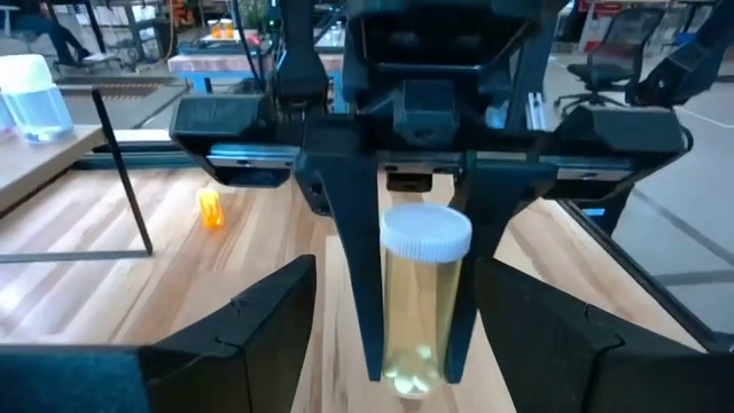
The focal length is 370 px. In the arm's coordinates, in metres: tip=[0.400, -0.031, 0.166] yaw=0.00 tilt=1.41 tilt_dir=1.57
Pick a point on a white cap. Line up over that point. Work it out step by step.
White cap: pixel (427, 228)
Where the gripper would land: (403, 274)
Offset right in the image ≈ 0.006 m
Offset up in the image ≈ 0.007 m
Image right, in the arm's axes = (cos(yaw), sin(yaw)) = (cos(0.00), sin(0.00)) = (1.000, 0.000)
Image up, in the arm's axes = (-sin(yaw), cos(yaw)) = (0.000, 1.000)
Move = offset right × image right + offset up × image up = 0.006 × (1.000, 0.000) + 0.007 × (0.000, 1.000) = (0.006, 0.007) m
Goal = tip + move = (0.400, -0.031) + (0.006, 0.007) = (0.406, -0.024) m
Length of the move = √(0.006² + 0.007²) = 0.009 m
Lined up before moving (within 0.02 m)? 0.009 < 0.02, so yes
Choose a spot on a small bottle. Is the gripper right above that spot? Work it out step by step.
Small bottle: pixel (210, 205)
Where the gripper would land: (403, 274)
Offset right in the image ≈ -0.211 m
Offset up in the image ≈ 0.322 m
Image right, in the arm's axes = (cos(yaw), sin(yaw)) = (cos(0.00), sin(0.00)) = (1.000, 0.000)
Image up, in the arm's axes = (-sin(yaw), cos(yaw)) = (0.000, 1.000)
Move = offset right × image right + offset up × image up = -0.211 × (1.000, 0.000) + 0.322 × (0.000, 1.000) = (-0.211, 0.322) m
Goal = tip + move = (0.400, -0.031) + (-0.211, 0.322) = (0.189, 0.291) m
Length of the move = √((-0.211)² + 0.322²) = 0.385 m
Lined up (within 0.02 m)? 0.385 ≥ 0.02, so no
